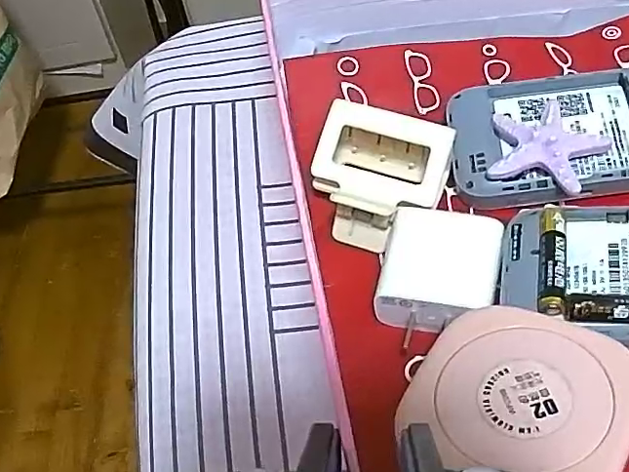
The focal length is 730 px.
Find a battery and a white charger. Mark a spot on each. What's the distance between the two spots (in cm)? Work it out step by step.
Battery: pixel (612, 310), depth ≈ 25.2 cm
White charger: pixel (437, 271), depth ≈ 26.2 cm
Offset across the image ≈ 6.5 cm
Depth offset = 26.2 - 25.2 = 1.0 cm
Straight-line distance = √(offset across the image² + depth offset²) = √(6.5² + 1.0²) = 6.6 cm
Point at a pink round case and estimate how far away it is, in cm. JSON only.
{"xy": [520, 403], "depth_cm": 21.7}
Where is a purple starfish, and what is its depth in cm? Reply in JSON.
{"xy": [539, 144], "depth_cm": 28.9}
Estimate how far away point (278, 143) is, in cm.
34.2
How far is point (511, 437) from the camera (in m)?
0.207
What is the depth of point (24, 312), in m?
1.101
